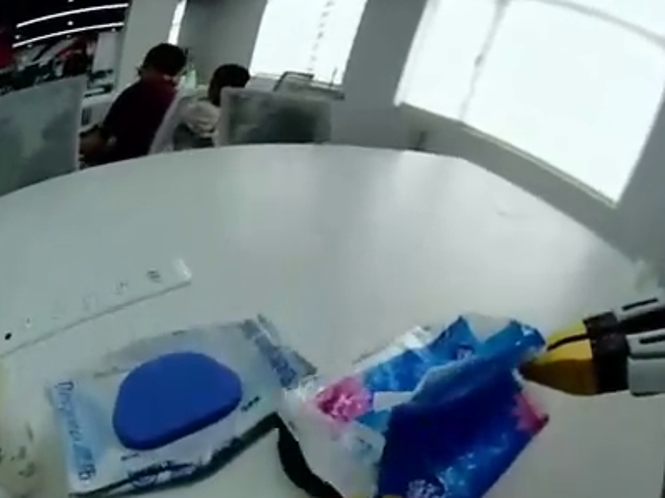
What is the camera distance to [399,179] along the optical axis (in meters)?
0.935

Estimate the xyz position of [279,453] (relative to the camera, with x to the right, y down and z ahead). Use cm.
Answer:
(-4.5, 14.7, 22.8)

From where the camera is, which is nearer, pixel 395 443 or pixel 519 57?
pixel 395 443

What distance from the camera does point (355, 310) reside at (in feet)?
1.301

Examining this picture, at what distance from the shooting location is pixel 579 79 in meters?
1.695

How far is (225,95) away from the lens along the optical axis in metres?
1.359

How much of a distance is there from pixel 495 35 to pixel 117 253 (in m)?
2.723

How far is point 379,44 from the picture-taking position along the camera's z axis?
2.838m

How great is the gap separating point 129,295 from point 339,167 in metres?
0.669

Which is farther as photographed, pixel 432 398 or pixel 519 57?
pixel 519 57

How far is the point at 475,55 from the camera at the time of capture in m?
2.251

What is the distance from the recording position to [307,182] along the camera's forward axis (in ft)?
2.509

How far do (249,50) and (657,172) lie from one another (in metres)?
4.756

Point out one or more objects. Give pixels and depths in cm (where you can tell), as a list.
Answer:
- flat wet-wipe packet (164, 408): 23.2 cm
- coiled black cable (289, 467)

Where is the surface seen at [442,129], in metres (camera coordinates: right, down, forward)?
(0.799, -0.963, 2.550)

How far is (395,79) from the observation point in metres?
2.779

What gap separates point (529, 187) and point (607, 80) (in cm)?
96.6

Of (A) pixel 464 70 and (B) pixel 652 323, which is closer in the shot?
(B) pixel 652 323
